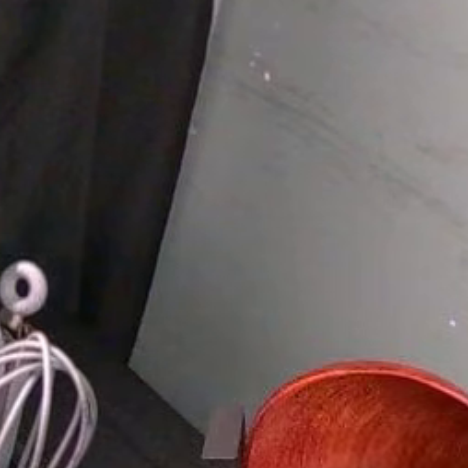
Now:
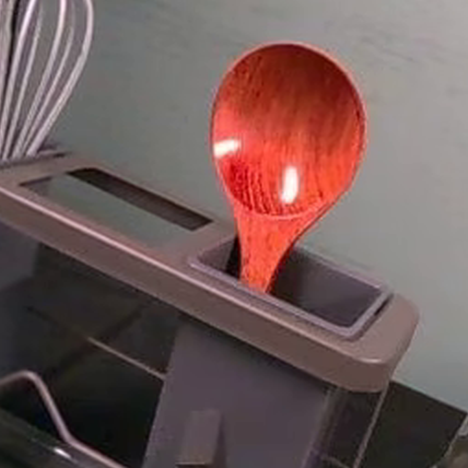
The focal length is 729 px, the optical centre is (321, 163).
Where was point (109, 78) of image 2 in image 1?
[269, 189]
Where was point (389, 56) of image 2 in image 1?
out of view
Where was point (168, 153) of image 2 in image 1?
[317, 277]
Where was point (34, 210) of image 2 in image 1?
out of view
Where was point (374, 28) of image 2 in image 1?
out of view
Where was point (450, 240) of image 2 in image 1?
out of view
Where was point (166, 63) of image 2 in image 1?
[325, 185]
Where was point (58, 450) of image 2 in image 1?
out of view
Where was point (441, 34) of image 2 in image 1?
out of view
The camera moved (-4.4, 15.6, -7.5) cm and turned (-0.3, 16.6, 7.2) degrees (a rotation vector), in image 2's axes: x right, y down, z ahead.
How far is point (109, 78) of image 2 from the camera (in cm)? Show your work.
Same point in image 1: (269, 189)
Lens distortion: small
Without the rotation = (269, 189) rotated by (0.3, -16.6, -7.2) degrees = (50, 207)
Shift in y = 207 - 78 = 129 px
Pixels from centre = 207 - 163 = 44 px
Depth = (focal length * move down - pixels from centre * move ahead) / shift = (729 * 15.6 - 44 * (-7.5)) / 129 = (11372.4 - (-330)) / 129 = 11702.4 / 129 = 90.7 cm
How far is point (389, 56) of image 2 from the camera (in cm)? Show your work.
Same point in image 1: out of view, so can't triangulate
Depth: about 79.7 cm
